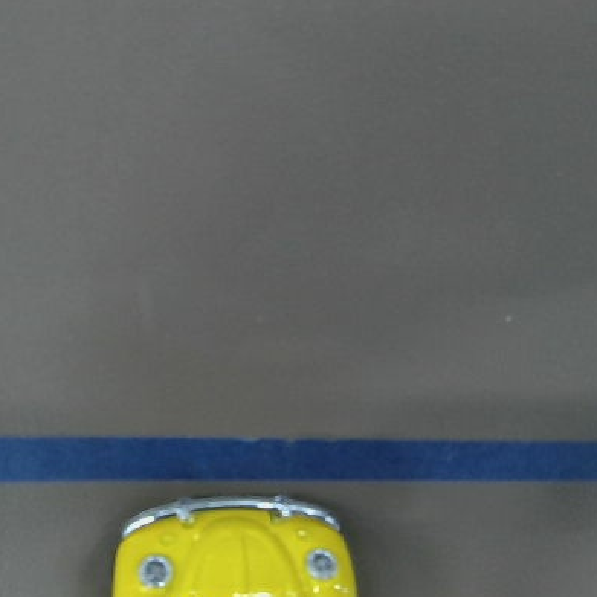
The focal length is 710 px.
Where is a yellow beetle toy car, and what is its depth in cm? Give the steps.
Location: (217, 574)
Edges: (115, 575), (353, 575)
Size in pixels = 353 − 115 = 238 px
True size ≈ 4.7 cm
Distance = focal length × true size / size in pixels = 710 × 4.7 / 238 = 14.0 cm
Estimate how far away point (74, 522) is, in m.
0.147
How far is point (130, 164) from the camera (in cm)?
12.8
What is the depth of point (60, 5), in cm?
11.8
